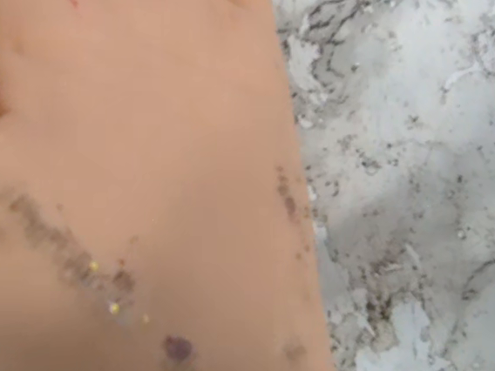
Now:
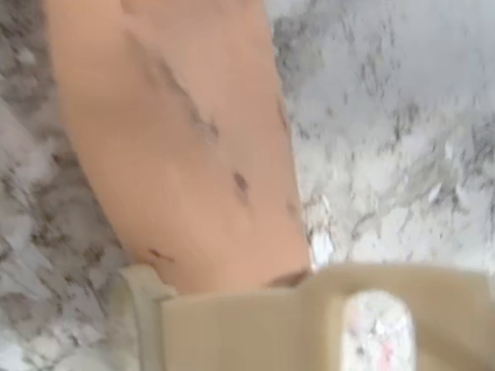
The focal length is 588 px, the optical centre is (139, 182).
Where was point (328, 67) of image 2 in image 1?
[410, 53]
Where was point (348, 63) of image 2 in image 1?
[446, 38]
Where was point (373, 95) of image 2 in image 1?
out of view
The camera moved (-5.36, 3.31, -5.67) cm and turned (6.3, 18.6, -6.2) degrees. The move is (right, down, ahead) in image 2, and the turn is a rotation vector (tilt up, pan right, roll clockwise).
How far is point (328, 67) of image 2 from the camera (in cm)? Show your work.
Same point in image 1: (410, 53)
Lens distortion: small, but non-square pixels can throw off triangulation
Depth by eye ≈ 22.8 cm
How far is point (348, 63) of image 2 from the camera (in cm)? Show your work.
Same point in image 1: (446, 38)
Lens distortion: small, but non-square pixels can throw off triangulation
Depth by eye ≈ 23.4 cm
